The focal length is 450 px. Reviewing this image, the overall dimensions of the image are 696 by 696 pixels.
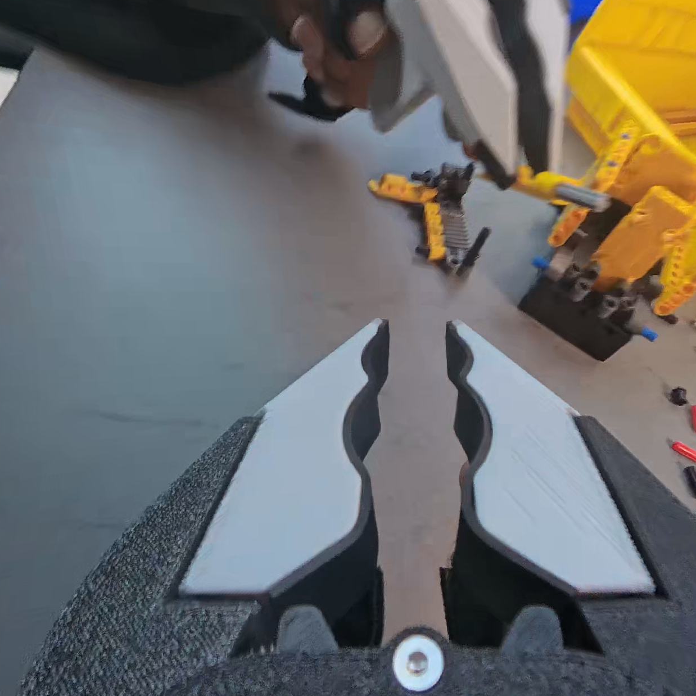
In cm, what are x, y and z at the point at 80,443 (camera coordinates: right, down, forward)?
(-8.8, 3.3, 17.2)

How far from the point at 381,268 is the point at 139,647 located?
198mm

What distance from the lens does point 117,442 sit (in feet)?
0.57

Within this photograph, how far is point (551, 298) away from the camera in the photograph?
22.2 cm

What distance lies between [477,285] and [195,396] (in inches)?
5.94

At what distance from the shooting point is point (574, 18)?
1.456 feet

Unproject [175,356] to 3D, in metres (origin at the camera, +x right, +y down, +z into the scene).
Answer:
(-0.065, 0.004, 0.194)

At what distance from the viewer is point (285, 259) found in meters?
0.23

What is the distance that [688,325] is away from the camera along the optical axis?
0.840ft

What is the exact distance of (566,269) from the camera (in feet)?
0.70

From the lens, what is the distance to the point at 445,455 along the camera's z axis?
0.19 m

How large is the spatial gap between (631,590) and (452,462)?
0.13m

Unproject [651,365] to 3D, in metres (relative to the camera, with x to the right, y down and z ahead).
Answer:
(0.176, 0.010, 0.234)

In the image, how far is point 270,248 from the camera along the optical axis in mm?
230

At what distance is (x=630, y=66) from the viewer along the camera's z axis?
1.107 ft
